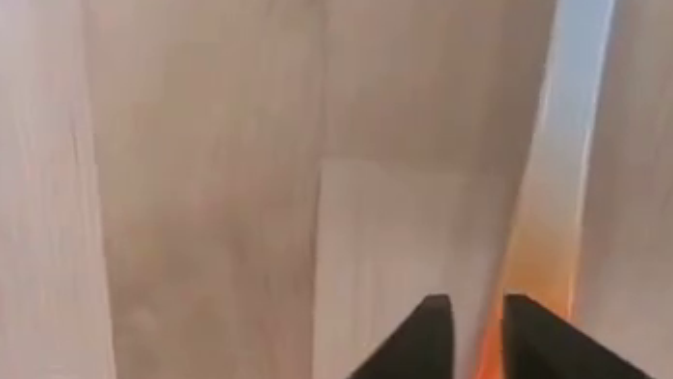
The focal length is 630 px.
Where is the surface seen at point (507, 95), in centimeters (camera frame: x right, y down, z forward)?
(3.0, -1.6, 10.7)

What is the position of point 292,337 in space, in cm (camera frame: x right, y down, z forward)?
(-0.9, 3.1, 13.1)

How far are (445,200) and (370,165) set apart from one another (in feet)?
0.050

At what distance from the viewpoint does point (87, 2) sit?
0.123m

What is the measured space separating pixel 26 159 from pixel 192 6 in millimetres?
49

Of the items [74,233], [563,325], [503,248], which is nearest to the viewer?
[563,325]

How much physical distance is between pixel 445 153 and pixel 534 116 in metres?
0.017

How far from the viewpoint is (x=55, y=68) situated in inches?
5.06

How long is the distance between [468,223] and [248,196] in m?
0.043

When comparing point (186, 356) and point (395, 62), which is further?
point (186, 356)

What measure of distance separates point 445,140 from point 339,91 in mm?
21

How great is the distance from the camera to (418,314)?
0.103 metres

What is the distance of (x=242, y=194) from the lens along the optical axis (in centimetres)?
12.5

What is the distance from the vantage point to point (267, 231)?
125mm

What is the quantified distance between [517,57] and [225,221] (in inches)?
2.50

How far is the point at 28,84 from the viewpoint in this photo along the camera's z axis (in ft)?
0.429

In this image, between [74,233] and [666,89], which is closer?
[666,89]

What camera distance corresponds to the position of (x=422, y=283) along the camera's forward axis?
120 millimetres

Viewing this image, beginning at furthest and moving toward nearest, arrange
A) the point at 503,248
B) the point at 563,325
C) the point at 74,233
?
the point at 74,233, the point at 503,248, the point at 563,325

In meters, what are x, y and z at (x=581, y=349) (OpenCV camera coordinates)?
(0.034, 0.022, 0.083)

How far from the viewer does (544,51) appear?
103 mm

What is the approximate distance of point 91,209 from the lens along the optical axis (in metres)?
0.135
